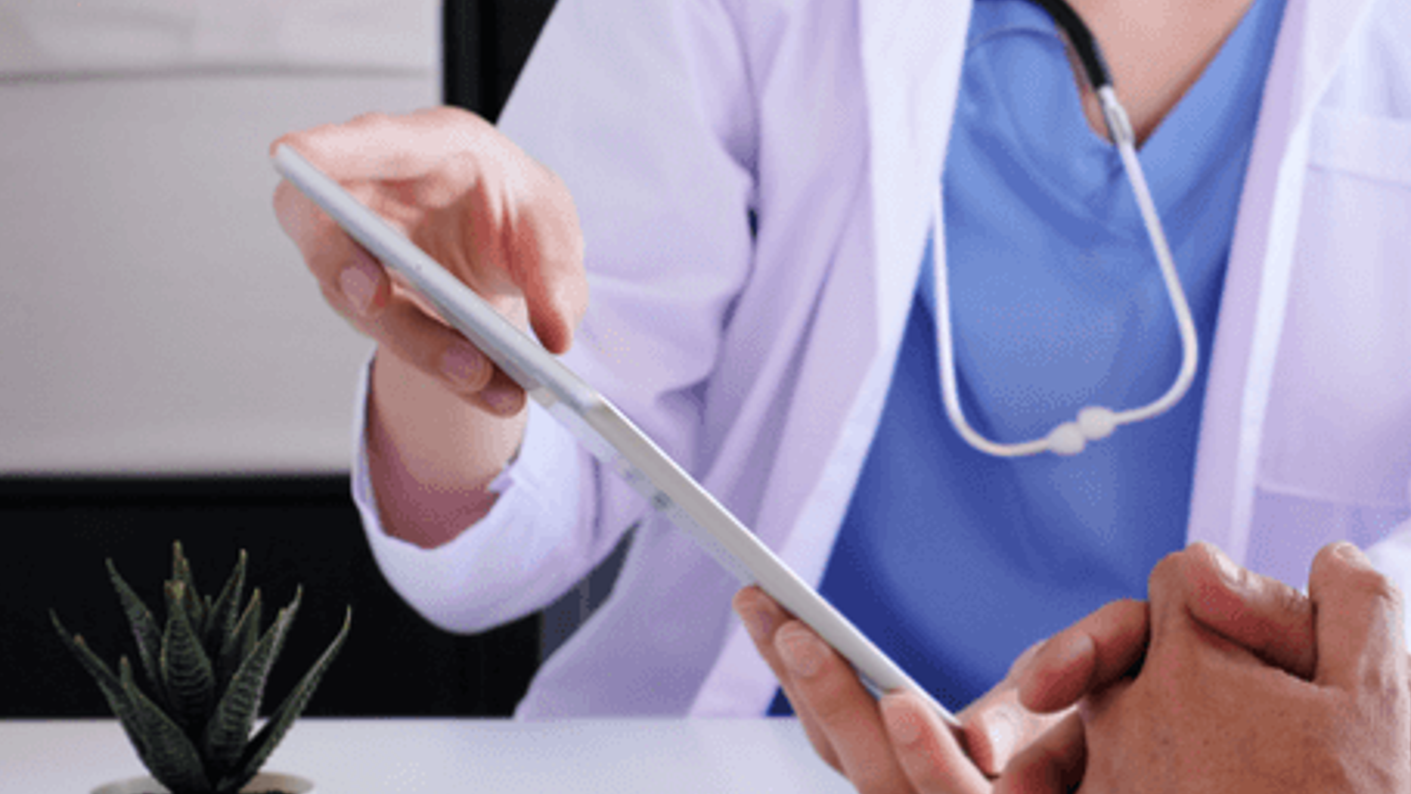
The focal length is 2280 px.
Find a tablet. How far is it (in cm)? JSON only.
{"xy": [600, 426], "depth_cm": 60.7}
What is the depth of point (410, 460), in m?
0.908
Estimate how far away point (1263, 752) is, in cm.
57.3
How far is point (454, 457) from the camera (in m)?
0.901
